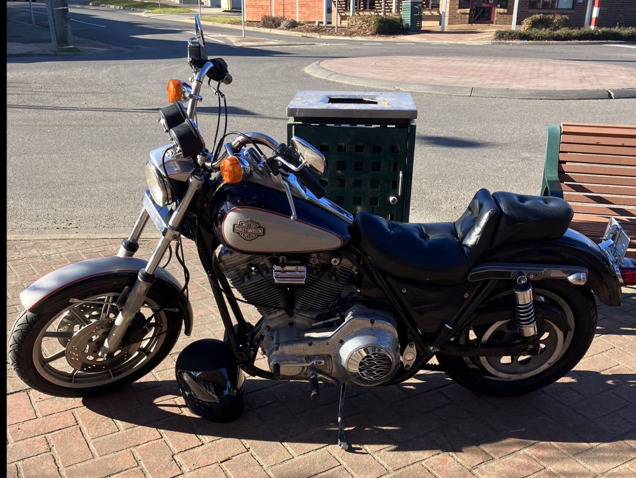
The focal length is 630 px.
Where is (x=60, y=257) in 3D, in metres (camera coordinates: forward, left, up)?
(4.93, 2.03, -0.14)

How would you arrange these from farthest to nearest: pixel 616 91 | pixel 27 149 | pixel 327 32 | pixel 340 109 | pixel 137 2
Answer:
1. pixel 137 2
2. pixel 327 32
3. pixel 616 91
4. pixel 27 149
5. pixel 340 109

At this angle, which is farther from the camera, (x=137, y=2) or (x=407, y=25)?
(x=137, y=2)

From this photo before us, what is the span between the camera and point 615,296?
3.10m

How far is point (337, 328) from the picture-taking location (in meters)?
2.99

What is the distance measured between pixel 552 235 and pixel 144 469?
219 centimetres

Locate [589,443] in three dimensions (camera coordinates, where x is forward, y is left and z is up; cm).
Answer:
(303, -132, -99)

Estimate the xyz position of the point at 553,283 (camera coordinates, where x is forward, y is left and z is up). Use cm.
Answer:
(310, -116, -22)

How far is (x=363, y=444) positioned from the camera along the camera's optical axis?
3029 mm

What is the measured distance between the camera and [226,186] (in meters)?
2.80

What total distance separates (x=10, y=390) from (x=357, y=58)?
1611cm

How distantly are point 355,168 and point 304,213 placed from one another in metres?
1.42

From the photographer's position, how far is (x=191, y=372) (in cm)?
313

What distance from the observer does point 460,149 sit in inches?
328

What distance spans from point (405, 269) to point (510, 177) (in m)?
4.65

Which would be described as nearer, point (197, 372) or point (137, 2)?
point (197, 372)

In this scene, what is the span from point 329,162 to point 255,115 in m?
6.13

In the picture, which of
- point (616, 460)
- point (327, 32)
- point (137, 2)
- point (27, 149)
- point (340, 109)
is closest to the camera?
point (616, 460)

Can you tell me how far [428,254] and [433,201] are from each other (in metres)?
3.56

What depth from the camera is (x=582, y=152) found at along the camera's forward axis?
4.91 meters

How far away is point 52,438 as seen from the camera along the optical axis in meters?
3.00

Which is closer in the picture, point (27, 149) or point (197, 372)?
point (197, 372)

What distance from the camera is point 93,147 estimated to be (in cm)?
831
